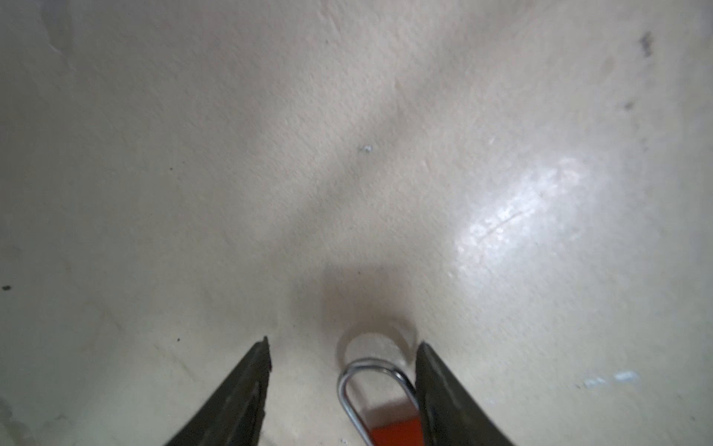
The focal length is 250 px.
What's the image-vertical offset of the steel shackle at (376, 372) from the gripper's line in the wrist camera? [millimeters] -> Down: 16 mm
How far ahead of the fingertips, along the gripper's axis, is the steel shackle at (376, 372)? [millimeters] -> 6 mm
gripper has to go right for the steel shackle at (376, 372)? True or false? -> True
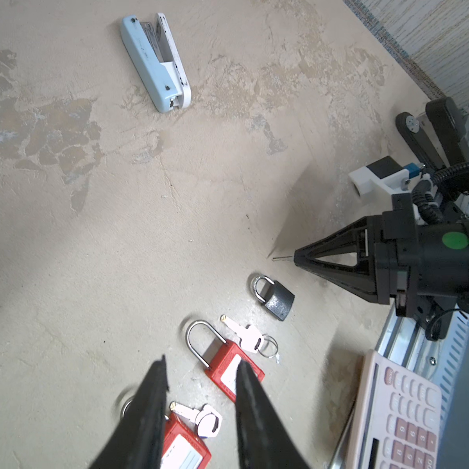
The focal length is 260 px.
How far ahead of the fingertips, along the gripper's axis, is the black padlock? [millimeters] -> 162 mm
gripper has to go right for the black padlock? True or false? -> True
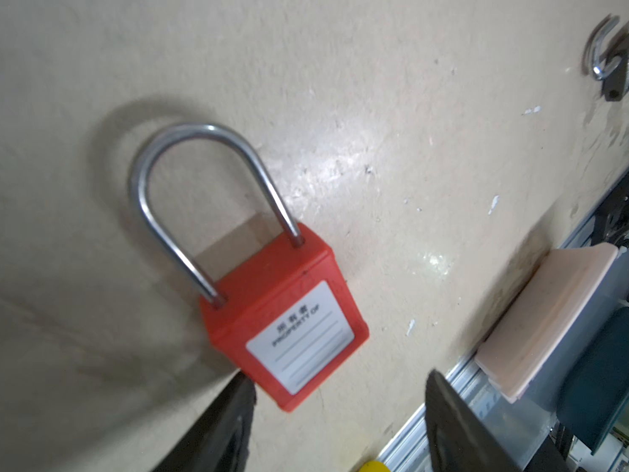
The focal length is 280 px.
How far ahead of the fingertips, along the gripper's axis, is the small black padlock at (623, 59)? [millimeters] -> 134 mm
gripper has to go right for the small black padlock at (623, 59)? True or false? -> True
